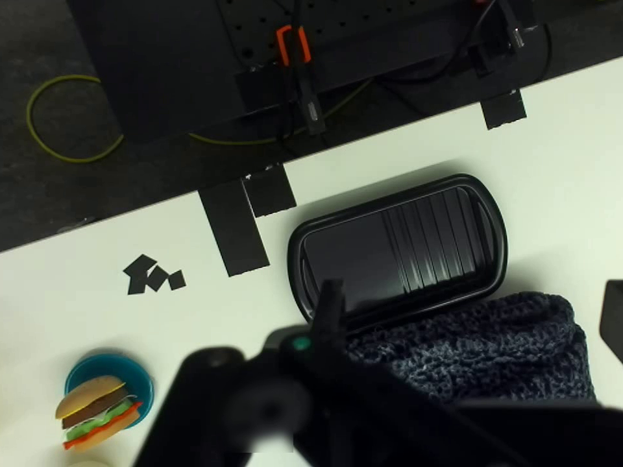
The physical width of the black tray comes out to 5.9 inches.
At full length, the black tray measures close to 10.4 inches.
